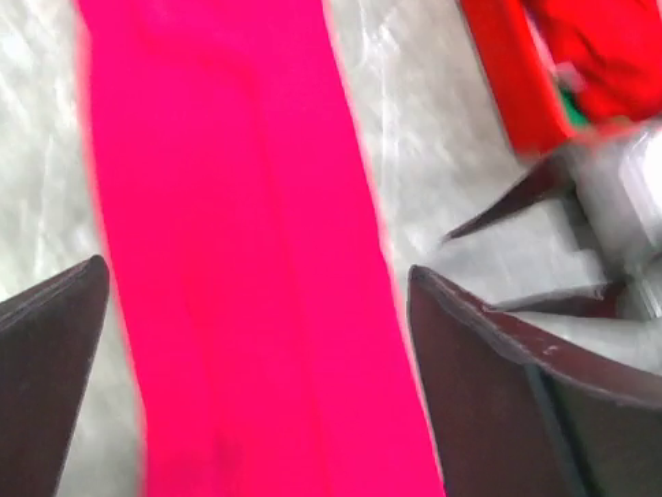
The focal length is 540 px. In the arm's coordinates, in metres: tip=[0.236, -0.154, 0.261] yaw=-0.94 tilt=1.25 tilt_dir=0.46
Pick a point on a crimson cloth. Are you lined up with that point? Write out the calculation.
Crimson cloth: pixel (286, 426)
Going straight down, the gripper lands at: (104, 343)
Error right in the picture ≈ 0.137 m
Error up in the picture ≈ -0.054 m
Picture right, in the arm's axes = (cos(yaw), sin(yaw)) = (cos(-0.94), sin(-0.94)) = (0.590, -0.808)
Picture up, in the arm's axes = (-sin(yaw), cos(yaw)) = (0.808, 0.590)
Move = error right × picture right + error up × picture up = 0.137 × (0.590, -0.808) + (-0.054) × (0.808, 0.590) = (0.037, -0.143) m
New position = tip + move = (0.236, -0.154) + (0.037, -0.143) = (0.273, -0.297) m
Distance to move = √(0.037² + (-0.143)²) = 0.148 m
Lined up (within 0.02 m)? 0.148 ≥ 0.02, so no
